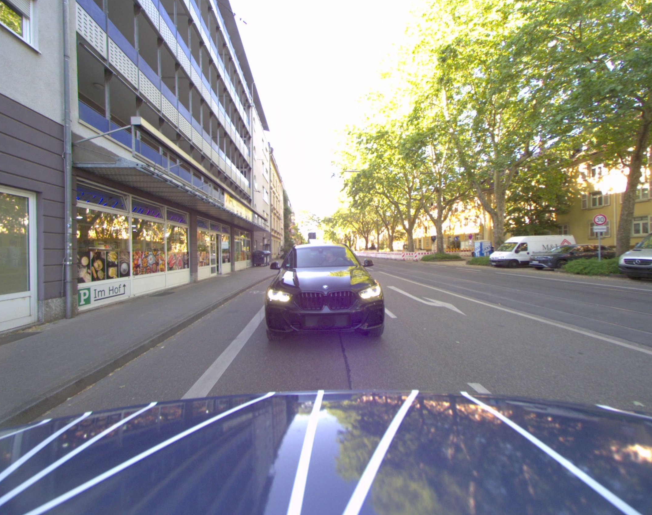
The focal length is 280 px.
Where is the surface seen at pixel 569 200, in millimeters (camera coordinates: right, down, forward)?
(24617, -5786, 28620)

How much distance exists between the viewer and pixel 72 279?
5781mm

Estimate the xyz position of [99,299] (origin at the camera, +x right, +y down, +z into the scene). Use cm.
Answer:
(-550, 102, 665)

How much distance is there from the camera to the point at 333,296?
4.10 m

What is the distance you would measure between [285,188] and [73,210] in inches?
2080

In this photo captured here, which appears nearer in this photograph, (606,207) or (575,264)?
(575,264)

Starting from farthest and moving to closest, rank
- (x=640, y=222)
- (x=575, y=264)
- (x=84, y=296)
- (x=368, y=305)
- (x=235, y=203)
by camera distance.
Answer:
(x=640, y=222) → (x=575, y=264) → (x=235, y=203) → (x=84, y=296) → (x=368, y=305)

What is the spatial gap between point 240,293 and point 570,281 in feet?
48.4

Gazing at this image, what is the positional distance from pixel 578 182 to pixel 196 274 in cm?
3715

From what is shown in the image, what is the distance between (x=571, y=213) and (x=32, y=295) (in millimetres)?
40573

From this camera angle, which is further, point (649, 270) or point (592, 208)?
point (592, 208)

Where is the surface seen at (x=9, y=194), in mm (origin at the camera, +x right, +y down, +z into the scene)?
(-5298, -1047, 4522)

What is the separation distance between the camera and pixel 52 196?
17.3 feet

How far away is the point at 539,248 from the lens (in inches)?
801

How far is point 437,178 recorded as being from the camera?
30.2 m

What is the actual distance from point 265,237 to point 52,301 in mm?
26474

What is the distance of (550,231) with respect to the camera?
107 feet

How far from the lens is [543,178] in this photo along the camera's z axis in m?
25.5

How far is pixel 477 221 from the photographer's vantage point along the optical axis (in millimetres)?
46349

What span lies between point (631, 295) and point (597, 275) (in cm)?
675

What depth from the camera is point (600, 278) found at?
14.2m

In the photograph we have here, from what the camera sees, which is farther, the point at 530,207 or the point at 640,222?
the point at 530,207

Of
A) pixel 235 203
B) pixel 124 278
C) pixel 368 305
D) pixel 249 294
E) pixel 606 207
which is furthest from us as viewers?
pixel 606 207
